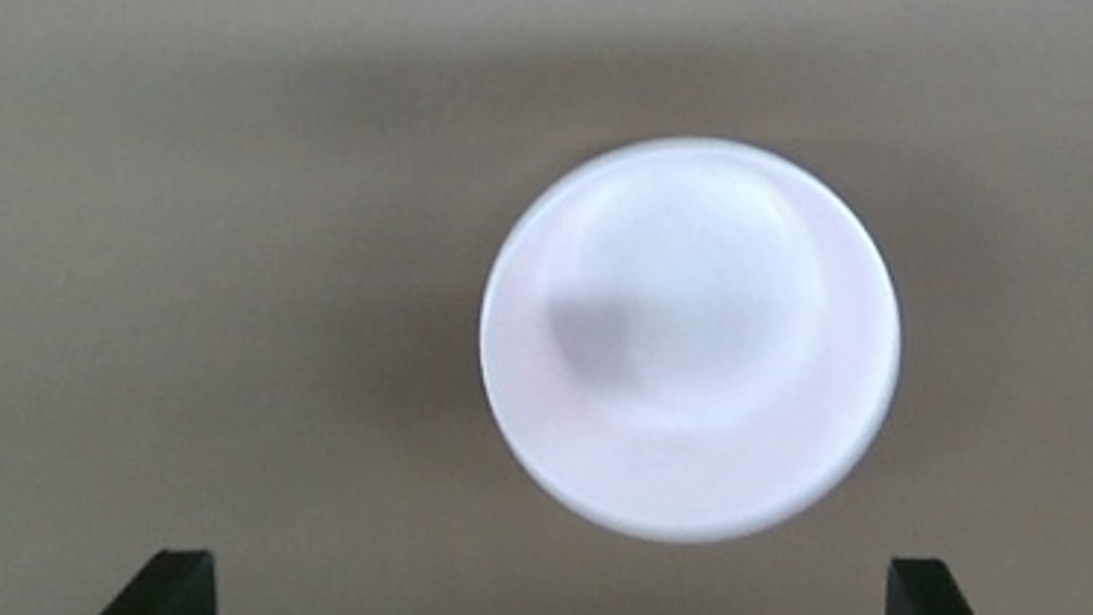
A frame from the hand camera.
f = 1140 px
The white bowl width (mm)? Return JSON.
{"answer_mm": 122}
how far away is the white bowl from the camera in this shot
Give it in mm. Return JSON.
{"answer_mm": 366}
